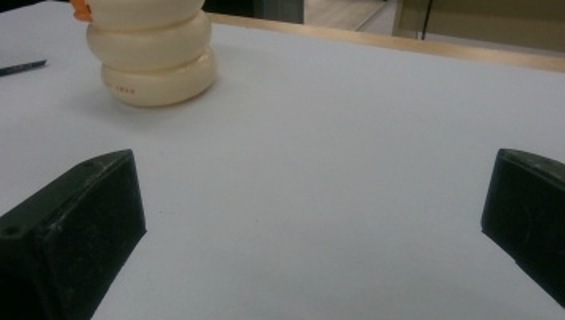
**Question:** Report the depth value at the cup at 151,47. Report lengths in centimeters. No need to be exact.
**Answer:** ~27 centimeters

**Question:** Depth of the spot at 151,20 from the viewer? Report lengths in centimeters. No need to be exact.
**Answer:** ~26 centimeters

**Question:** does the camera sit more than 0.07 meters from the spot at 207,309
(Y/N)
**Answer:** Y

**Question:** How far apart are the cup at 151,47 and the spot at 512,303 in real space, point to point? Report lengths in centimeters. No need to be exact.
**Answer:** ~28 centimeters

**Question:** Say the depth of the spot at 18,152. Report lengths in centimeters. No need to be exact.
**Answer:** ~26 centimeters

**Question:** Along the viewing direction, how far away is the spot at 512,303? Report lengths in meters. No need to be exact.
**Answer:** ~0.15 meters

